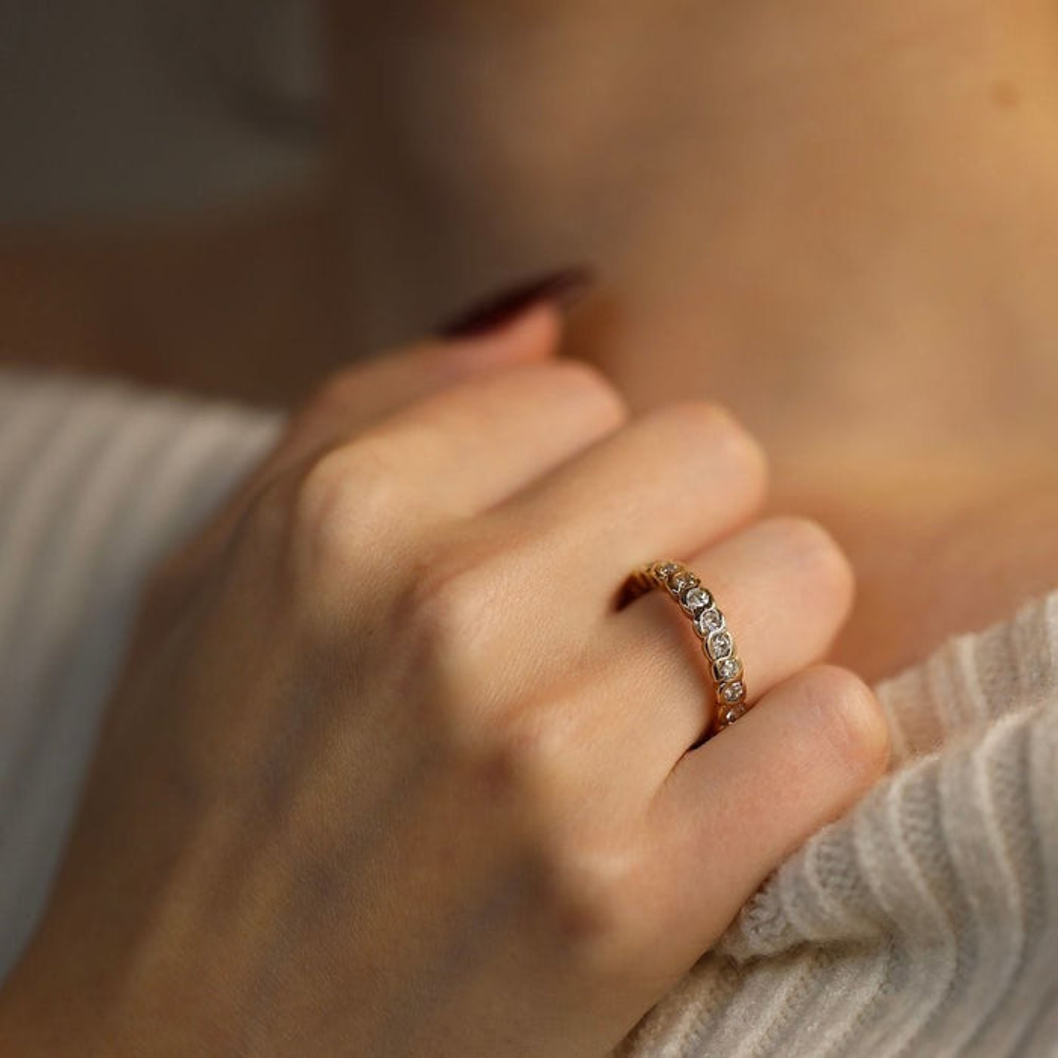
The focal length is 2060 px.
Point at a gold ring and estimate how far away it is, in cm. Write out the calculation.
Position in the image: (702, 627)
Edges: (659, 563), (745, 709)
Size in pixels = sqrt((745 - 659)^2 + (709 - 563)^2) = 169 px
True size ≈ 1.8 cm
Depth = focal length * true size / size in pixels = 2060 * 1.8 / 169 = 21.9 cm
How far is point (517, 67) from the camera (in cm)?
30.4
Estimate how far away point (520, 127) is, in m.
0.31
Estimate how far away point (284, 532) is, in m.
0.24
